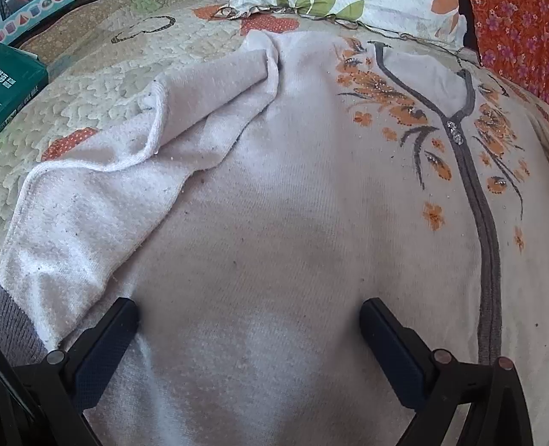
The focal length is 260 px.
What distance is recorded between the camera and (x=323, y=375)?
92 mm

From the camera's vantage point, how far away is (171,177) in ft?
0.425

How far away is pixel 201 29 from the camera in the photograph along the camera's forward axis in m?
0.279

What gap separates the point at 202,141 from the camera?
15.4 cm

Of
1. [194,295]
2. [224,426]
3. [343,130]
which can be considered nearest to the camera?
[224,426]

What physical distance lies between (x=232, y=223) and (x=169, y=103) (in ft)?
0.238

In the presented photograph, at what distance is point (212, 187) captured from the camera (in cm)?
13.9

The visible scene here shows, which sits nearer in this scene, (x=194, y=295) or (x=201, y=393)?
(x=201, y=393)

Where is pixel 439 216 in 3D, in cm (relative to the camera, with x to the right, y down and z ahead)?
(9.8, -0.4, 13.4)

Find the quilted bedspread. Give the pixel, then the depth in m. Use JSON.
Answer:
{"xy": [95, 78], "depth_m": 0.214}

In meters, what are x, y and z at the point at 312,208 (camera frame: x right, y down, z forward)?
(0.020, -0.007, 0.135)

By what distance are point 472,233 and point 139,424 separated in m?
0.198

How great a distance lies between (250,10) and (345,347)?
0.413m

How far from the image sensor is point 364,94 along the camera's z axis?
204 millimetres

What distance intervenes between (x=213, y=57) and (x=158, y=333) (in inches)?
10.14

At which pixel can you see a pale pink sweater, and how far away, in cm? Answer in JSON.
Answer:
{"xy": [295, 202], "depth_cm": 13.7}

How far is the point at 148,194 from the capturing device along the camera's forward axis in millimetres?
127

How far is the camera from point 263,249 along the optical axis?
0.121 metres

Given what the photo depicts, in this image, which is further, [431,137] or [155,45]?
[155,45]
